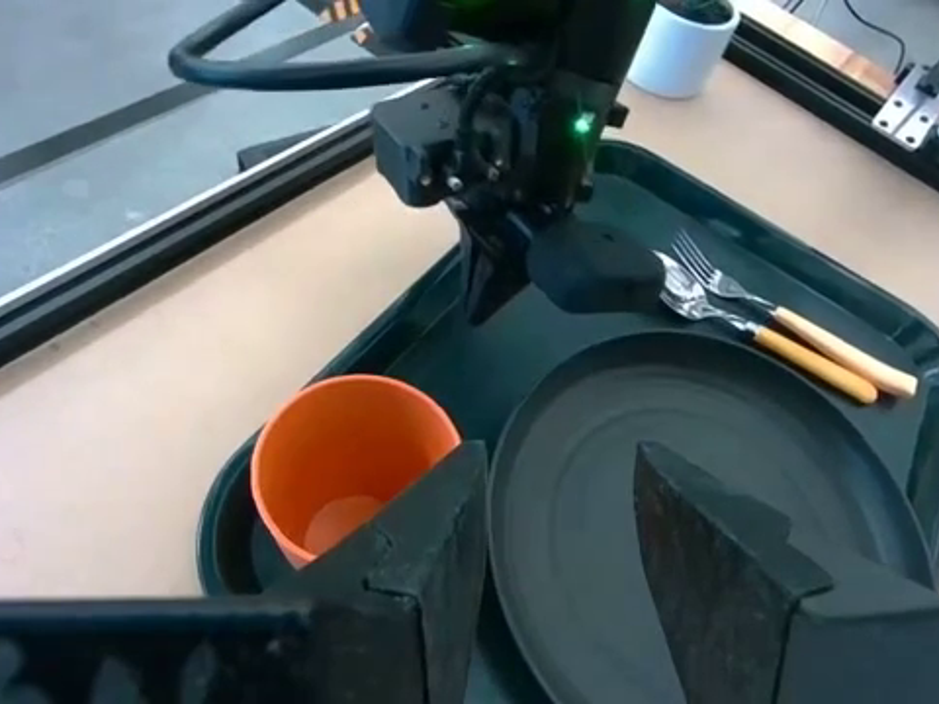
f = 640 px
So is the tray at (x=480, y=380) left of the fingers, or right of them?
left
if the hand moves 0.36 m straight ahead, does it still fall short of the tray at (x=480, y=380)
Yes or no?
no
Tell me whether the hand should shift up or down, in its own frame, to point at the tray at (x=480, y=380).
down
